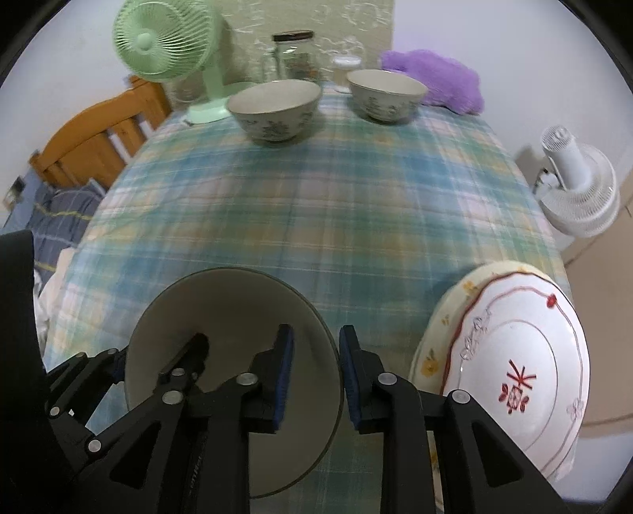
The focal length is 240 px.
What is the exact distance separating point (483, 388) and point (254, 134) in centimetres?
34.4

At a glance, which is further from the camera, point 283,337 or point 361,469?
point 361,469

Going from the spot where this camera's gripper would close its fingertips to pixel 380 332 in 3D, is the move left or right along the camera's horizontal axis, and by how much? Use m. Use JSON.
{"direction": "right", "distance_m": 0.049}

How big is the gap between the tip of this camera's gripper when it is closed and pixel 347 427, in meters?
0.080

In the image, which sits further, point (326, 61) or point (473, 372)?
point (326, 61)

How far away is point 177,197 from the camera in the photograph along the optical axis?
0.860 ft

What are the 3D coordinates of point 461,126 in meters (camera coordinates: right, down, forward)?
(0.265, -0.261, 0.324)

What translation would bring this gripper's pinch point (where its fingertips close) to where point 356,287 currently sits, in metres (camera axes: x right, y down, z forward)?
(0.033, -0.023, 0.067)

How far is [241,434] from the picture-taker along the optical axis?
0.052 meters

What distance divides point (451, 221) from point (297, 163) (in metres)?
0.188

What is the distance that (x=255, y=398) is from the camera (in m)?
0.070

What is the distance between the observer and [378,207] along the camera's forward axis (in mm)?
235

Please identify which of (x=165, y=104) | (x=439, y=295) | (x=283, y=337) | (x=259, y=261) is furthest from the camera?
(x=165, y=104)

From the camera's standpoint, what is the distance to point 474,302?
13.4 centimetres

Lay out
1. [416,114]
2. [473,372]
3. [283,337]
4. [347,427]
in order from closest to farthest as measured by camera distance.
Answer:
1. [283,337]
2. [473,372]
3. [347,427]
4. [416,114]

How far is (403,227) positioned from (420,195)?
56 mm

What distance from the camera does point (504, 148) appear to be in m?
0.299

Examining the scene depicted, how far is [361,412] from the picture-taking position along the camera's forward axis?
65mm

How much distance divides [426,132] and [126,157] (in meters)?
0.880

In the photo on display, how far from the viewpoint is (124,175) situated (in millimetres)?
310

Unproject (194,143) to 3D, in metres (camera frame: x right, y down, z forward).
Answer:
(-0.195, -0.206, 0.322)

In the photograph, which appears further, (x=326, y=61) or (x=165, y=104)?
(x=165, y=104)

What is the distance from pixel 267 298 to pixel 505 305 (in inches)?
6.45

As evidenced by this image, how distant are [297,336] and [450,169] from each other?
0.291m

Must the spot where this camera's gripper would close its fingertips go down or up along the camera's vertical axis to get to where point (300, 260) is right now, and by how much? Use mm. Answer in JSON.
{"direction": "up", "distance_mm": 46}

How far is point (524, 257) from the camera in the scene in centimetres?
19.9

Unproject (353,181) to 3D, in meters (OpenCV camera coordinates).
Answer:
(0.043, -0.099, 0.254)
